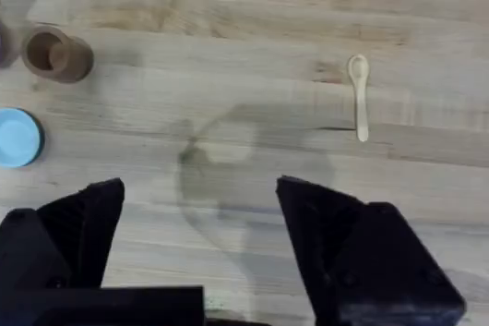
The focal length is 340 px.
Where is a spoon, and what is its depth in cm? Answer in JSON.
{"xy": [358, 68], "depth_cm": 43.7}
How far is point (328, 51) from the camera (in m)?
0.436
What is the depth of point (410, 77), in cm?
43.8
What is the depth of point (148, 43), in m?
0.440
